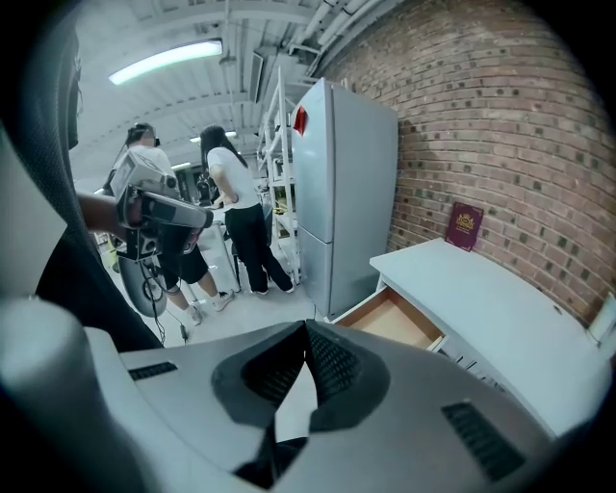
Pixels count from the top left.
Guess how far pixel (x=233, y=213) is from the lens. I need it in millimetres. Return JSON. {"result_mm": 937}
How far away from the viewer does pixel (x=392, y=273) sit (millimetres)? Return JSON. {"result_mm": 428}
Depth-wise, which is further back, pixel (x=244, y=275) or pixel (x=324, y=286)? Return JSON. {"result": "pixel (x=244, y=275)"}
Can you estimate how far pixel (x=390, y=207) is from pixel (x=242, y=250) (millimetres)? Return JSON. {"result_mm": 1136}
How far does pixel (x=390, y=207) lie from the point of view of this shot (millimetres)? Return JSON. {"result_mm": 878}
